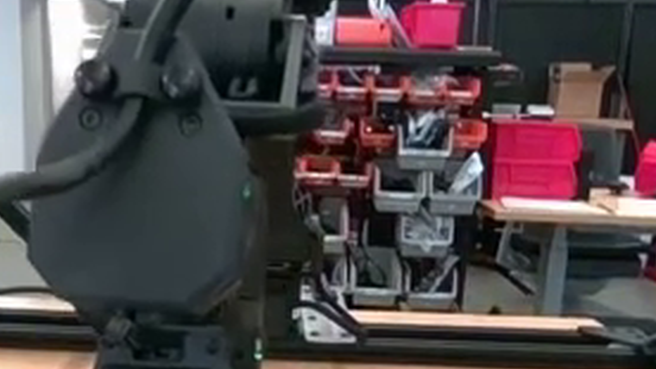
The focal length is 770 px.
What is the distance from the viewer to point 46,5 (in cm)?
461.3

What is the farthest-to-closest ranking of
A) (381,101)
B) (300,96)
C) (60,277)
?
1. (381,101)
2. (300,96)
3. (60,277)

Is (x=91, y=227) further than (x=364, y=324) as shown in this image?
No

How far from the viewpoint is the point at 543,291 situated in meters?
2.660

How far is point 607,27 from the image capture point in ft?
13.804

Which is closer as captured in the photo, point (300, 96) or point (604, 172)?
point (300, 96)

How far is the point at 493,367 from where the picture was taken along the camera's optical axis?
715 millimetres

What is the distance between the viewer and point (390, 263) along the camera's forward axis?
2.290 m

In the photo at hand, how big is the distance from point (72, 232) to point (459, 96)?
6.838ft

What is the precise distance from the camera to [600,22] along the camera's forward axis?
420.7 centimetres

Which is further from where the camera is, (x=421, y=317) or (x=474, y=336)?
(x=421, y=317)

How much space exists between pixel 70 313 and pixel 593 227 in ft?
5.770

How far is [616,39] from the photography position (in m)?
4.213

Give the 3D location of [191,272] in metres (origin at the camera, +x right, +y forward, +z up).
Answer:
(-0.037, 0.205, -0.024)

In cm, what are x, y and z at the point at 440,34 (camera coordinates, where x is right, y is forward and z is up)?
(30.4, 229.1, 41.2)

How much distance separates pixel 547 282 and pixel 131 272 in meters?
2.562

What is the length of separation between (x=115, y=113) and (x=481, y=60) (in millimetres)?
2123

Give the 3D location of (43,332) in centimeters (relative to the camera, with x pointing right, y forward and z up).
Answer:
(-26.9, 68.9, -13.8)

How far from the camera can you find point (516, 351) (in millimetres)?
730

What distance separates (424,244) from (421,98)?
40.2 cm

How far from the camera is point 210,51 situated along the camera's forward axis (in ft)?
0.917

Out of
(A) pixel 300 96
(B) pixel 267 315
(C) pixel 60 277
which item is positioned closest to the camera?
(C) pixel 60 277

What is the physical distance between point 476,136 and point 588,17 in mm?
2247
